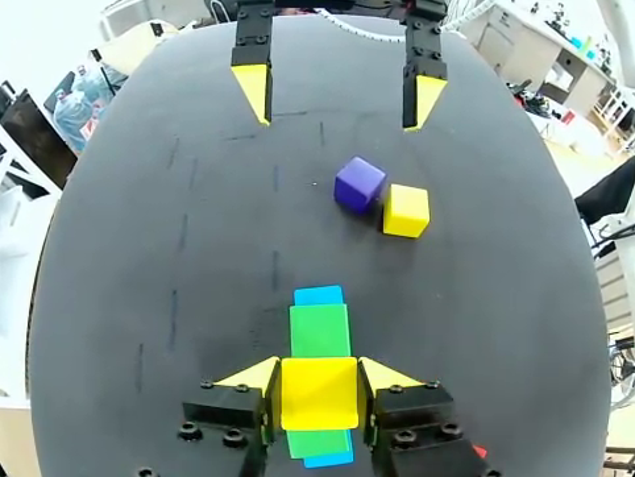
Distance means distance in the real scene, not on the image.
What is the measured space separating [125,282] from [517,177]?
430mm

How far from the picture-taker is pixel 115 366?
0.171 meters

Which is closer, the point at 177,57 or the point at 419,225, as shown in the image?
the point at 419,225

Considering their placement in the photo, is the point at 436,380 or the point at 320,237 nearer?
the point at 436,380

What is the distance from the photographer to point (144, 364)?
17.5 centimetres

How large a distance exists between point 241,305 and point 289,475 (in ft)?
0.445

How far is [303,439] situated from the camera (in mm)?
111

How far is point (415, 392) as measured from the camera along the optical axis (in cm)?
7.3

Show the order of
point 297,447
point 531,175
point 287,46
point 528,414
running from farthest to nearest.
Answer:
point 287,46, point 531,175, point 528,414, point 297,447

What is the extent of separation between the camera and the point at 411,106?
15.1 cm

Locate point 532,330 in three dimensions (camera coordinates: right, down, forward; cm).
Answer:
(19.8, 8.0, 18.8)

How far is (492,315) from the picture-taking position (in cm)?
19.5

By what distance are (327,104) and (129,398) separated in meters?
0.359

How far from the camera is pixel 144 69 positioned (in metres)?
0.377

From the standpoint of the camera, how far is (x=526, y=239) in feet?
0.747

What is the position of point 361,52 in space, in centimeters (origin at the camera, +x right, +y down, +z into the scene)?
(7.0, -30.1, 36.9)

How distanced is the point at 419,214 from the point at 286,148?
0.146 m
